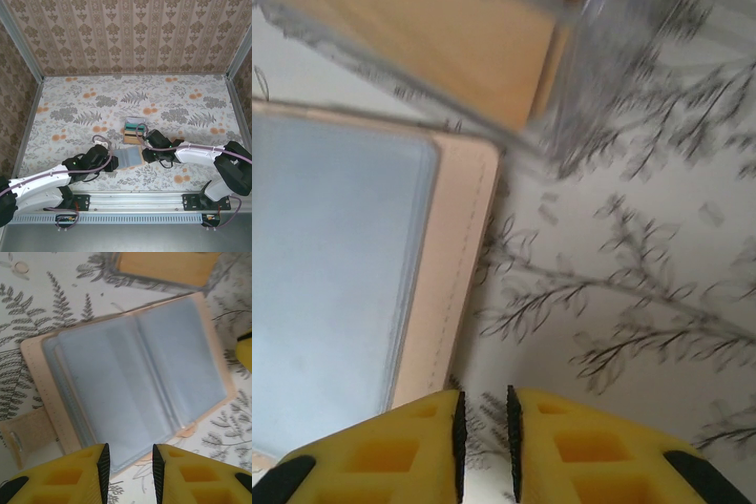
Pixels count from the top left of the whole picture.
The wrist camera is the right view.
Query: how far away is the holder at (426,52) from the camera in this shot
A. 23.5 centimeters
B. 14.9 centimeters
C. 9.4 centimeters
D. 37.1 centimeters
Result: C
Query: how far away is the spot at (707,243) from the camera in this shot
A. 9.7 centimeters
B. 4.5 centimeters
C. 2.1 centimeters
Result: A
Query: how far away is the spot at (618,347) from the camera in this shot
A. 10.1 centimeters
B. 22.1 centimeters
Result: A
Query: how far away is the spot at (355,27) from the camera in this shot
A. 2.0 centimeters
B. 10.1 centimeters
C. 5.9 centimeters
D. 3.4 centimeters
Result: B
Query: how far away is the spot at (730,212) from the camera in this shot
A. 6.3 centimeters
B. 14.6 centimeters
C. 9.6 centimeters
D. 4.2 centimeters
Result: C
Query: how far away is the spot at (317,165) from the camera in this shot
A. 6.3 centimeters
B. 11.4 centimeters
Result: B
